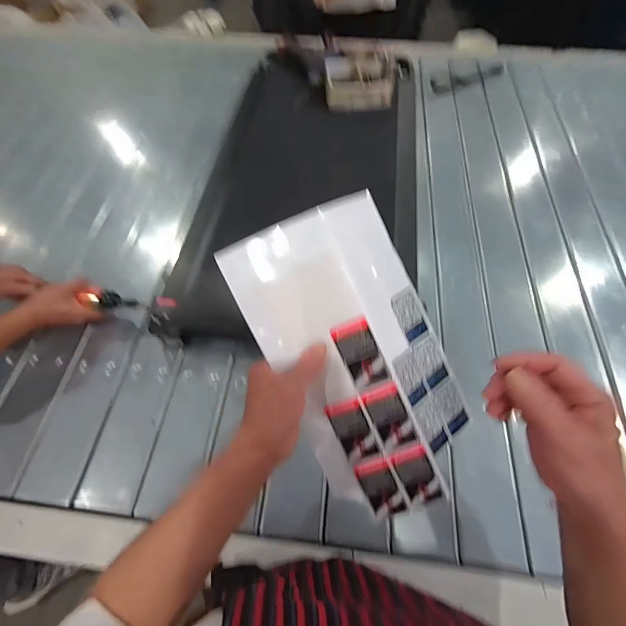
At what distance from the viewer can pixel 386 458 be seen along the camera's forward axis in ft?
1.14

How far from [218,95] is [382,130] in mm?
680

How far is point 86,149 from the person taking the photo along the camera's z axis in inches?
47.63

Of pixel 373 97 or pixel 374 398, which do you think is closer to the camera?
pixel 374 398

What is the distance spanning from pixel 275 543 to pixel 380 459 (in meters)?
0.32

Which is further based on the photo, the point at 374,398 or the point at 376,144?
the point at 376,144

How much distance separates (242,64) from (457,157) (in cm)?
86.2

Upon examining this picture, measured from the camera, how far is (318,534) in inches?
21.94

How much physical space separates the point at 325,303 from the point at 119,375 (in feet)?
1.77

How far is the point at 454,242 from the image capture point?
0.84 metres

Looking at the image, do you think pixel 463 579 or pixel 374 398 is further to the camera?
pixel 463 579

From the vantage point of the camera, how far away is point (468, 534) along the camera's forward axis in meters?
0.56

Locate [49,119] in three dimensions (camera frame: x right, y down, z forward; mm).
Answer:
(-1037, -760, 1389)

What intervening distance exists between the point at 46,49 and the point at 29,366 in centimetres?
163.9

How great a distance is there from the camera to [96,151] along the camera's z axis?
120.4 cm

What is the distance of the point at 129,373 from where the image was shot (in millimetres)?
687

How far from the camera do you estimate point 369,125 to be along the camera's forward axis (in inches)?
40.85

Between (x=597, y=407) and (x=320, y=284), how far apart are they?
0.715ft

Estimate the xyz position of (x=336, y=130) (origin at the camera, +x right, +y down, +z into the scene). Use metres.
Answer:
(0.068, -0.539, 1.068)

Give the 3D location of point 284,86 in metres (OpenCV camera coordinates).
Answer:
(-0.081, -0.647, 1.025)

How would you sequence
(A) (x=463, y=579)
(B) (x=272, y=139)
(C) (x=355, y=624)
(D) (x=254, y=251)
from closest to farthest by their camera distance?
(D) (x=254, y=251)
(C) (x=355, y=624)
(A) (x=463, y=579)
(B) (x=272, y=139)

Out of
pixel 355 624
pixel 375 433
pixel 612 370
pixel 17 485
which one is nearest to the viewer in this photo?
pixel 375 433

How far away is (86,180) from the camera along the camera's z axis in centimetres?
105.2
